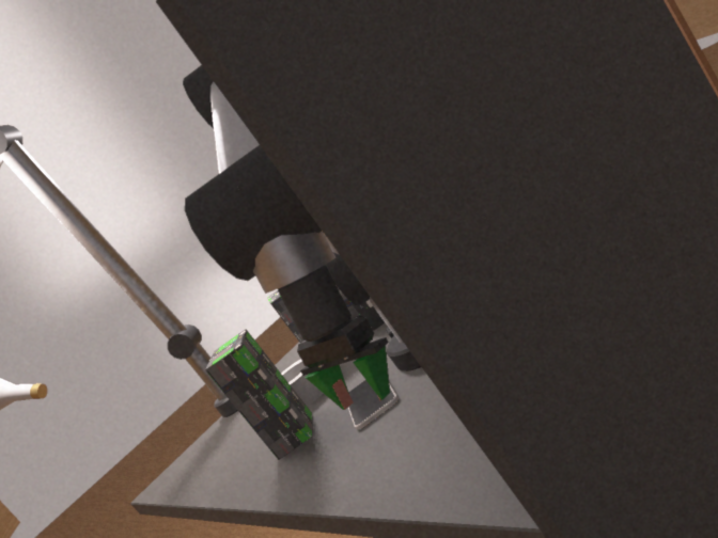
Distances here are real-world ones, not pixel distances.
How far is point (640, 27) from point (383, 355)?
45.1 cm

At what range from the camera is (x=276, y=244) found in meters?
0.63

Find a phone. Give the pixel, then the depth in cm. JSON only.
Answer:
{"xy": [369, 405], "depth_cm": 100.3}

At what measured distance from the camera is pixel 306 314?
2.123 ft

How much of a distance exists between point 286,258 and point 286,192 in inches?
2.34

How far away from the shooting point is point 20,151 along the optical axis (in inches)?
53.91

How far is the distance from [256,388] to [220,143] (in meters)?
0.42

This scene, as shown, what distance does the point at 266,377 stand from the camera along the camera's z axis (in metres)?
1.05

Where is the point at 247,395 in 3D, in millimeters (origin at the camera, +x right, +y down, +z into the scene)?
(-159, 181, 1046)

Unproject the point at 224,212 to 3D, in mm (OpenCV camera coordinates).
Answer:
(-113, -48, 620)

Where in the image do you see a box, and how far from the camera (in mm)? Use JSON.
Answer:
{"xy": [261, 394], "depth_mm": 1047}

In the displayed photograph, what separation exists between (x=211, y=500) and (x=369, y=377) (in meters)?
0.57

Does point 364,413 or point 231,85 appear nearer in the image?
point 231,85

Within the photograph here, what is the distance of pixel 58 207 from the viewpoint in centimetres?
138.1

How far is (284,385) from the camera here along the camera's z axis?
1.11 metres

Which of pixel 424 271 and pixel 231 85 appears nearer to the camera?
pixel 231 85

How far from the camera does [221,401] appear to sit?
1452 mm

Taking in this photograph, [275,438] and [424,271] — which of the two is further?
[275,438]

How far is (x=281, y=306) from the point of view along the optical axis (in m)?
1.30
